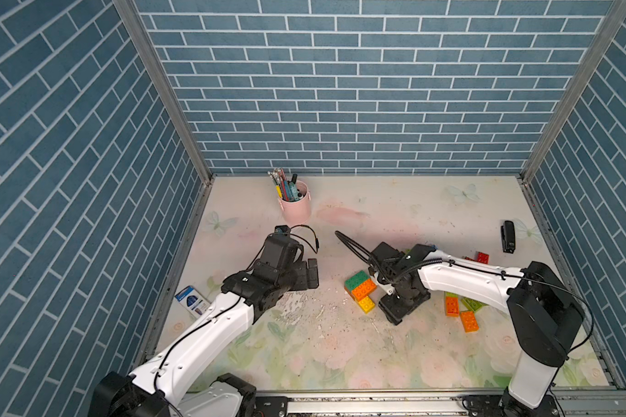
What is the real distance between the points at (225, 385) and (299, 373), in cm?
20.6
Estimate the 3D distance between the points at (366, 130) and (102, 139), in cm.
71.4
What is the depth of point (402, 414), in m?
0.77
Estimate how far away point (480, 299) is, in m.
0.56
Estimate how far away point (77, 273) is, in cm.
68.3
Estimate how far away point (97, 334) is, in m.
0.74
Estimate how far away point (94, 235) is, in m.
0.73
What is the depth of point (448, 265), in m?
0.60
